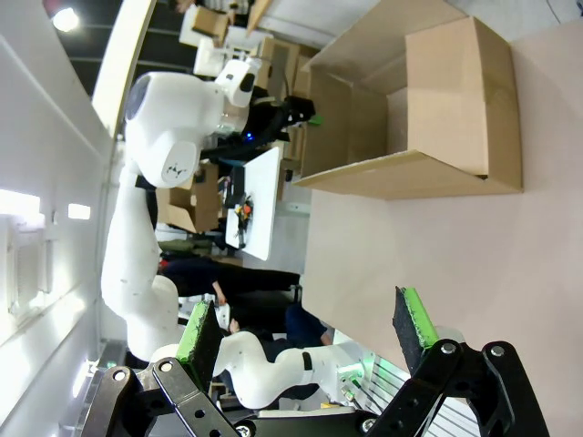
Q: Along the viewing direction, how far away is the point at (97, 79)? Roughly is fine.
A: It's about 150in away.
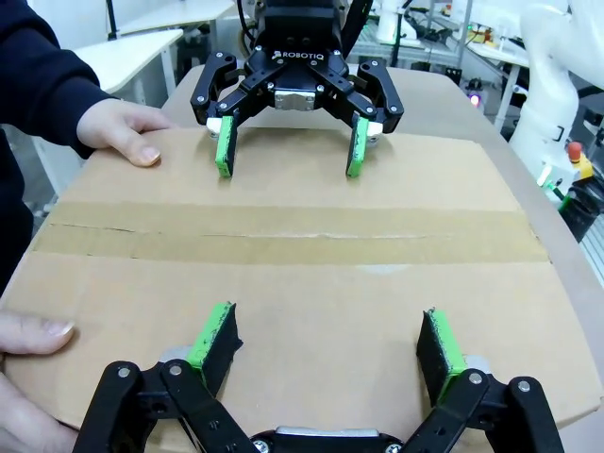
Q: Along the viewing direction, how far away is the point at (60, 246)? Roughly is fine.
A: It's about 7in away.
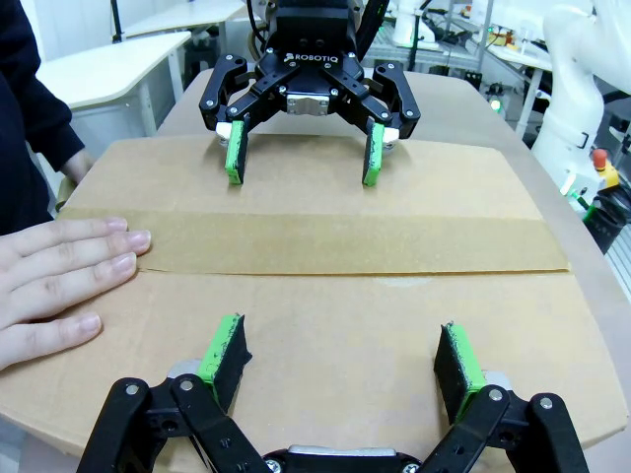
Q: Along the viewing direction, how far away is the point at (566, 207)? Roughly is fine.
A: It's about 16in away.
